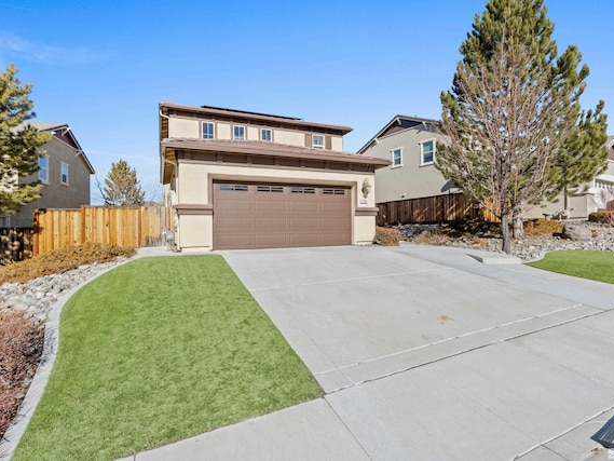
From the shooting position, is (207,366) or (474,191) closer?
(207,366)

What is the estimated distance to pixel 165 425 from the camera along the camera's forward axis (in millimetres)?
2966

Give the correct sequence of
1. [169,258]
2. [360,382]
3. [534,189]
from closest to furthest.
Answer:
1. [360,382]
2. [169,258]
3. [534,189]

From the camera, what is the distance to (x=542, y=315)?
5615 millimetres

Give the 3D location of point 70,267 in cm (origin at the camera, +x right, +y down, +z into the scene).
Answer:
(-709, 110, 961)

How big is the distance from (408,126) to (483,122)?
11.4 meters

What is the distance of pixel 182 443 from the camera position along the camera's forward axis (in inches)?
110

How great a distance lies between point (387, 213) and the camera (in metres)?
22.9

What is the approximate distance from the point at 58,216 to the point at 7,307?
301 inches

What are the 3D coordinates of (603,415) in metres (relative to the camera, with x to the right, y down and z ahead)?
(2.87, 1.78, 3.09)

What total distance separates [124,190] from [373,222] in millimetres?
25034

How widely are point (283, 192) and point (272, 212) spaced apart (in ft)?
2.95

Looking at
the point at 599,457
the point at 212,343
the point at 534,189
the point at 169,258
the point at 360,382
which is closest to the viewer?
the point at 599,457

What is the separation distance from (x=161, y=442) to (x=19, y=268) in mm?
9524

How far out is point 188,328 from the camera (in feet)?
16.0

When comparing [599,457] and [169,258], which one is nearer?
[599,457]

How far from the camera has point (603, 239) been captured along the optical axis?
14289 mm

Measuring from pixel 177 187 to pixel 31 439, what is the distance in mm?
9347

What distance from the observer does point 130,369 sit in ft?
12.8

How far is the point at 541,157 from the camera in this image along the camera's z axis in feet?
35.7

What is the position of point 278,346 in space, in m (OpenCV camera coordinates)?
(-0.39, 1.60, 4.45)

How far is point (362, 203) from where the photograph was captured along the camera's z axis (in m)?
13.8

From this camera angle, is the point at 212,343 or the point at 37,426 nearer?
the point at 37,426
